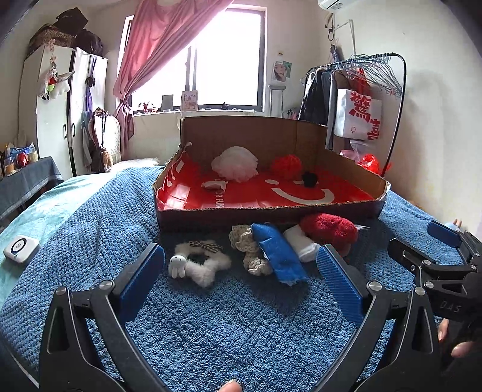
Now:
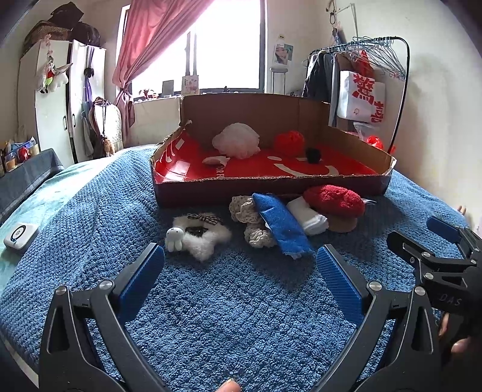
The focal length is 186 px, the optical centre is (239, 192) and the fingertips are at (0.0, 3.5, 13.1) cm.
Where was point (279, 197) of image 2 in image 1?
[277, 225]
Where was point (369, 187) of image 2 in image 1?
[364, 212]
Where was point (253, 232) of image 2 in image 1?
[252, 260]
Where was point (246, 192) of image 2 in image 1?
[245, 221]
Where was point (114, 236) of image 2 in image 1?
[117, 260]
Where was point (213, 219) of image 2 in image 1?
[214, 247]
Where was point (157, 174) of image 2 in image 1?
[159, 201]
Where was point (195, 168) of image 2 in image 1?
[195, 192]
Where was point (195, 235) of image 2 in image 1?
[197, 263]
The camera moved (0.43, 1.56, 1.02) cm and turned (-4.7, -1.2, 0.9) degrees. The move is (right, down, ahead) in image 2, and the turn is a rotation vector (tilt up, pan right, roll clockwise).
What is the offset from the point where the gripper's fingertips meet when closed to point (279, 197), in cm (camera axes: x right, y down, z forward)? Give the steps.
Match in image 1: (277, 225)
Lens distortion: too large to triangulate
Estimated depth: about 21.0 cm
Right of the camera = (x - centre x) * depth / focal length = (279 - 239) * 21.0 / 186 = 4.5 cm
Down from the camera = (y - centre y) * depth / focal length = (197 - 192) * 21.0 / 186 = 0.6 cm
Offset = (right, down, depth) - fingertips = (4.5, 0.6, 21.0) - (0.0, 3.5, 13.1) = (4.5, -2.9, 7.9) cm
Between the fingers? no
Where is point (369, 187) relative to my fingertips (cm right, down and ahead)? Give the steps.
Match in image 1: (364, 212)
Lens distortion: too large to triangulate
Estimated depth: about 23.5 cm
Right of the camera: about 20.0 cm
Down from the camera: about -0.8 cm
Offset = (right, down, depth) - fingertips = (20.0, -0.8, 23.5) - (0.0, 3.5, 13.1) = (20.0, -4.3, 10.4) cm
Between the fingers? no
